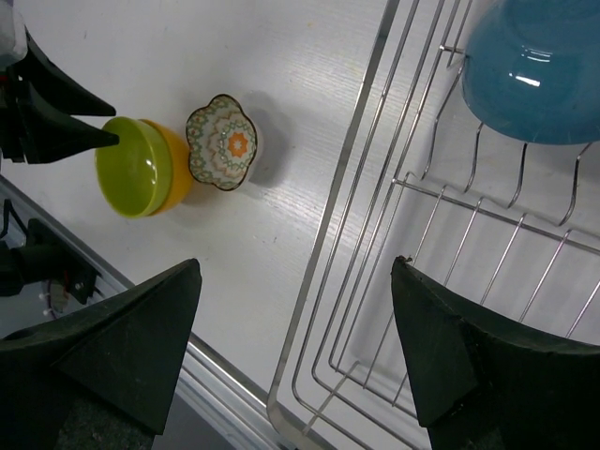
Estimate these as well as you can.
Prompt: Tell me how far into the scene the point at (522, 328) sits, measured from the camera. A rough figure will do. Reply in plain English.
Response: The distance between the lens and the point at (522, 328) is 8 centimeters.

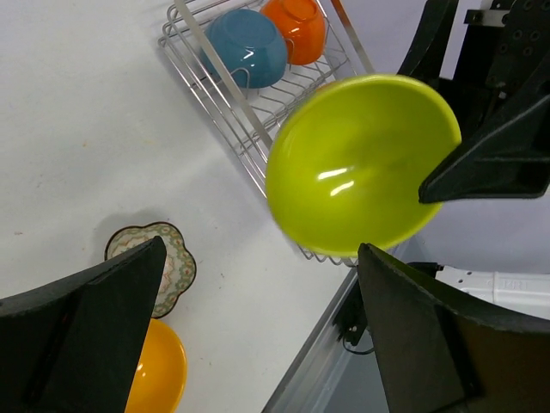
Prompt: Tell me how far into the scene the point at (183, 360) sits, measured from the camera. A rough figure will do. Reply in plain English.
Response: The distance between the lens and the point at (183, 360) is 33 centimeters.

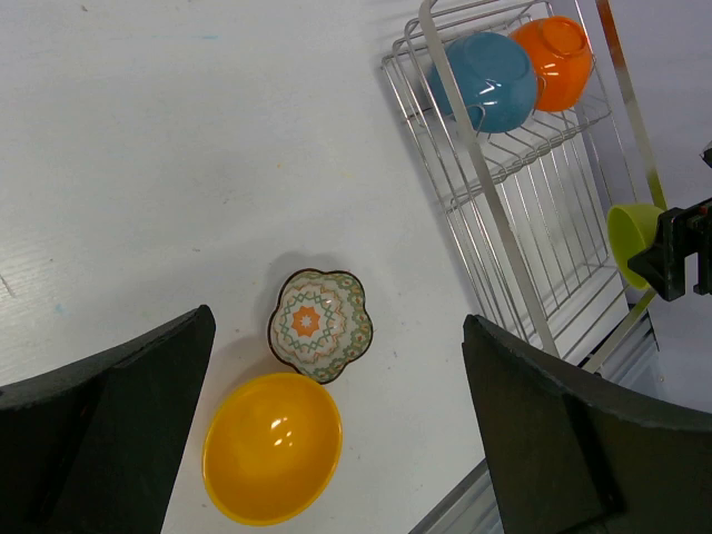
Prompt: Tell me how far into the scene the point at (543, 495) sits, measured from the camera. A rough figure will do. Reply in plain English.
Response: The distance between the lens and the point at (543, 495) is 9 centimeters.

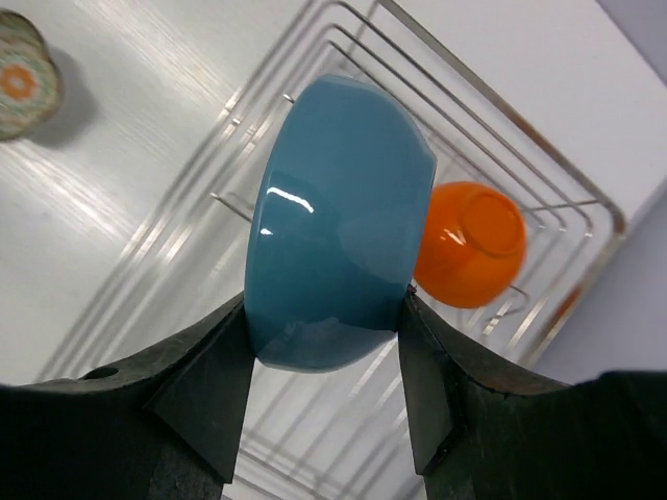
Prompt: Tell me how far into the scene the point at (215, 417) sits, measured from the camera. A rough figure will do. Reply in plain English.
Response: The distance between the lens and the point at (215, 417) is 10 centimeters.

